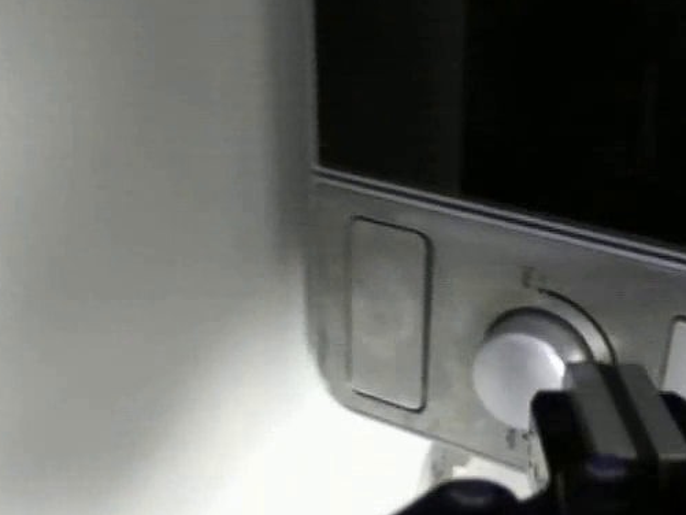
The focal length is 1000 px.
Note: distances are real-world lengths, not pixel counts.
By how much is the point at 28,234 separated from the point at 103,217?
0.066 ft

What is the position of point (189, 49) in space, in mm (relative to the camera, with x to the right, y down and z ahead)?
(-35, -48, 242)

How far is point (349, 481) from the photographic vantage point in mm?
369

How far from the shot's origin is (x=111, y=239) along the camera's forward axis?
0.772ft

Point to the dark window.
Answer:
[630, 52]

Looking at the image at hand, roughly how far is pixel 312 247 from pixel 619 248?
3.49 inches

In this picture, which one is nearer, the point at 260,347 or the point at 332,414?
the point at 260,347

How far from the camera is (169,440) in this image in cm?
27.1

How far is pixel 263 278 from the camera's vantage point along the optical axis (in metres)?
0.288

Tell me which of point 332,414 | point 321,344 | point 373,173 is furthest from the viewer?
point 332,414

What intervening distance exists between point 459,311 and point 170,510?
3.85 inches

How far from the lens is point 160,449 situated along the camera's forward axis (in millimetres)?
270

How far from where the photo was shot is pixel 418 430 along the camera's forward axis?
284 millimetres

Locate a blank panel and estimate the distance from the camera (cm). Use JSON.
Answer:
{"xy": [389, 311], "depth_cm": 27.3}

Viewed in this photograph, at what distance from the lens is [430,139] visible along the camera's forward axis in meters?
0.245

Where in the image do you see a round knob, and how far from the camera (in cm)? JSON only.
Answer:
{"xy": [516, 369], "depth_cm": 24.4}

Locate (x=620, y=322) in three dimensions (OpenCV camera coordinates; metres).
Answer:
(0.067, 0.016, 0.235)

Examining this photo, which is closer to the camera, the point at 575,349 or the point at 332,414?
the point at 575,349

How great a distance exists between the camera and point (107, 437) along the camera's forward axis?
251 millimetres

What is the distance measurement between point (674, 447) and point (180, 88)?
0.501 ft
